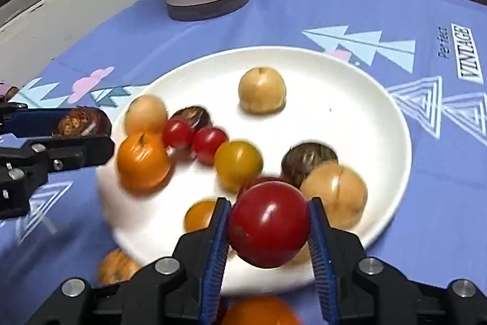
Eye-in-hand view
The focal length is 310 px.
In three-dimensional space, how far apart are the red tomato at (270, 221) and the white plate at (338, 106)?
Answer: Approx. 8.3 inches.
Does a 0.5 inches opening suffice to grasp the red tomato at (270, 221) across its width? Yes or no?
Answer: No.
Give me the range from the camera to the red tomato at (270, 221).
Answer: Approx. 4.1 inches.
